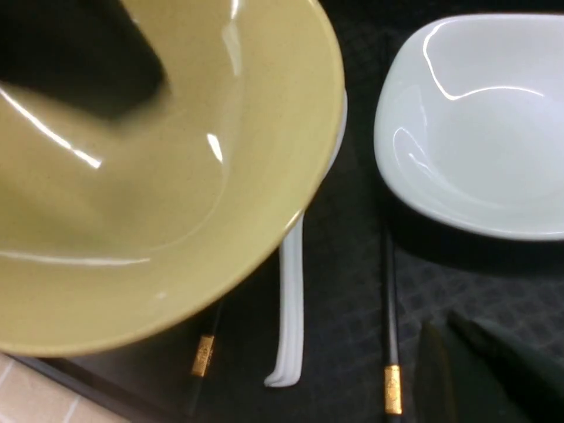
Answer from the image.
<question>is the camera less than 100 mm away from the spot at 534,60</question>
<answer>No</answer>
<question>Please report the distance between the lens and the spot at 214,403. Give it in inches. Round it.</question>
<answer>10</answer>
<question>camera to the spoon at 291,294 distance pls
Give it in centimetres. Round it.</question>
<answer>27</answer>
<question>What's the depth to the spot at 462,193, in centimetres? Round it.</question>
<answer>27</answer>
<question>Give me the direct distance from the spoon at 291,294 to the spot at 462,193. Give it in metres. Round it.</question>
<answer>0.10</answer>
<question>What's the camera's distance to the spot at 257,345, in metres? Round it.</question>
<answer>0.26</answer>
